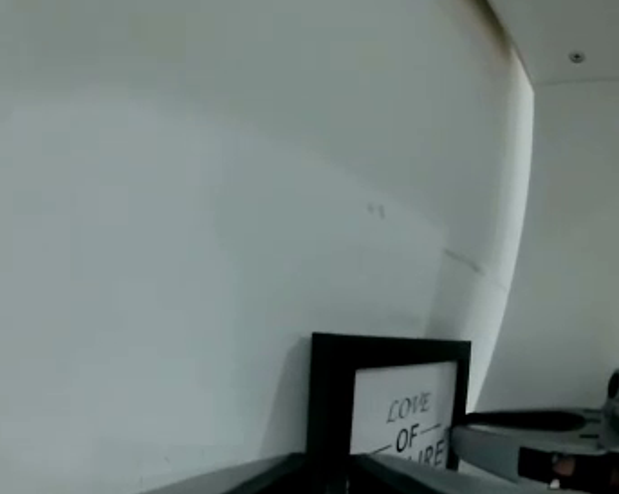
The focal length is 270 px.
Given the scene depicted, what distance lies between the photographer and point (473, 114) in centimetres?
18.6

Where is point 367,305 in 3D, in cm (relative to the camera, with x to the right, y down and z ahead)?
(2.8, 2.8, 13.0)

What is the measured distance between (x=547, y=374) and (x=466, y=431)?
0.12m

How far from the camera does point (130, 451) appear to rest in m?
0.07

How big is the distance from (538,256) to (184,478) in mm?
325

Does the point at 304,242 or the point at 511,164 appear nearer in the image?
the point at 304,242

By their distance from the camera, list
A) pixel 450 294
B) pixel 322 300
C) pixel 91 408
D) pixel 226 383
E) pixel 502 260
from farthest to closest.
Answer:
1. pixel 502 260
2. pixel 450 294
3. pixel 322 300
4. pixel 226 383
5. pixel 91 408

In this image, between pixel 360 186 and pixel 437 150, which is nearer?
pixel 360 186

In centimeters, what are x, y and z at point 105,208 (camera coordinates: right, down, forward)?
(-5.8, -1.4, 7.2)

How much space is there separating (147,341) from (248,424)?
53 mm

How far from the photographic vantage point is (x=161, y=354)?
0.08 m

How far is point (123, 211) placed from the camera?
7.5cm

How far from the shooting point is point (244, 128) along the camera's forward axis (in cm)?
9.5

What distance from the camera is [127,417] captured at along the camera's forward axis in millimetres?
69

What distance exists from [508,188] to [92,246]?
300 mm

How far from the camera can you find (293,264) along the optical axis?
0.351ft

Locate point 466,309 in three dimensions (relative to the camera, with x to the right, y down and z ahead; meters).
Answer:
(0.125, 0.044, 0.193)

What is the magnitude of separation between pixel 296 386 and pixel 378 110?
13.4cm

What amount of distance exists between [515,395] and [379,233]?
0.23 metres

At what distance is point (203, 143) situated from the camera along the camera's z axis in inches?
3.46

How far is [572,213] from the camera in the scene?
205 millimetres

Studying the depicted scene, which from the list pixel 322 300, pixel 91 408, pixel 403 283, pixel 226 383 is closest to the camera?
pixel 91 408

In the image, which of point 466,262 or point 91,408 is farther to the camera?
point 466,262
